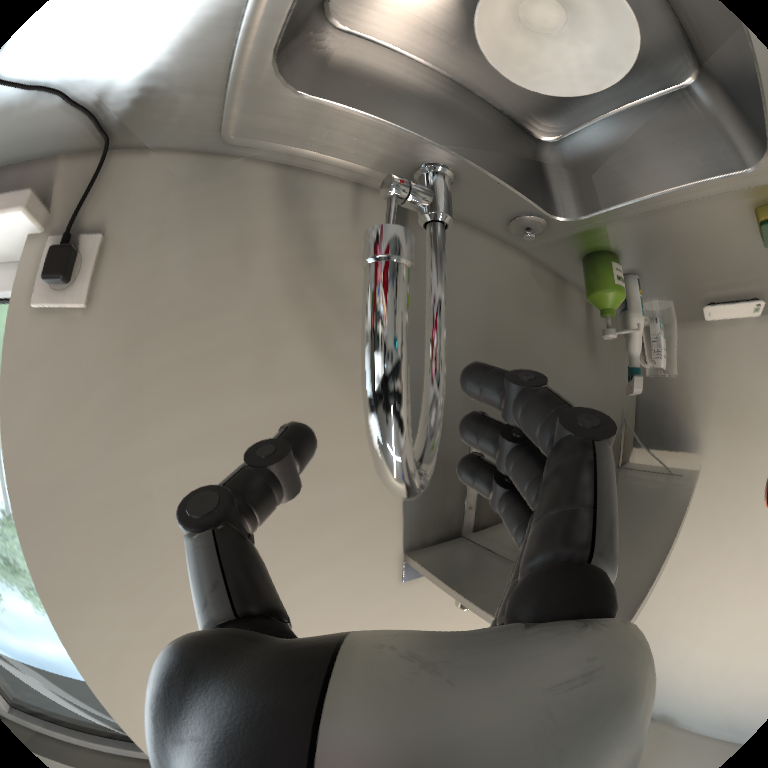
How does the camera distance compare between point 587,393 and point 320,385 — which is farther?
point 587,393

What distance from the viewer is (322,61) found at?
0.197 meters

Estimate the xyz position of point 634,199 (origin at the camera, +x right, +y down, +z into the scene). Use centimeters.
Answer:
(35.6, -26.2, 27.6)

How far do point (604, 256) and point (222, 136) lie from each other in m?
0.632

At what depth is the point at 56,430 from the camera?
0.615ft

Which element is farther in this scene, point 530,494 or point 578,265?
point 578,265

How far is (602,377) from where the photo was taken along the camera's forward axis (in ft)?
2.310

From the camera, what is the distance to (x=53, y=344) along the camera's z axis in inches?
7.33

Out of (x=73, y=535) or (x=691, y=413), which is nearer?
(x=73, y=535)

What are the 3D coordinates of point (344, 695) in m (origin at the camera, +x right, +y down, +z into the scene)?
(-0.004, 0.031, 0.019)

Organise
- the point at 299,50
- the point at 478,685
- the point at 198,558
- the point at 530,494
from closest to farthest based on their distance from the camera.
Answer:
1. the point at 478,685
2. the point at 198,558
3. the point at 530,494
4. the point at 299,50

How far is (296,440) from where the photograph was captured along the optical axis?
12.0 centimetres

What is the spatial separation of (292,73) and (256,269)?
0.221 metres

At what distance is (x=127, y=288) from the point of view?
0.231 meters

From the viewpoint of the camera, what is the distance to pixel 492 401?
0.107 meters

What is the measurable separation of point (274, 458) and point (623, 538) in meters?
0.541

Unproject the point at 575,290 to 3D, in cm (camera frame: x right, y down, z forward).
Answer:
(47.4, -23.2, 63.5)

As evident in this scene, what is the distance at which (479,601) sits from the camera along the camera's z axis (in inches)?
10.42

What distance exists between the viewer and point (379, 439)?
141mm

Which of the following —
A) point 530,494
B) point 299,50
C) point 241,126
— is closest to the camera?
point 530,494

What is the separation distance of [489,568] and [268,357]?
1.227ft

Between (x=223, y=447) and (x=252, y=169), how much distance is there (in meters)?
0.330

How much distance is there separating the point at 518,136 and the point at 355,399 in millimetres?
486
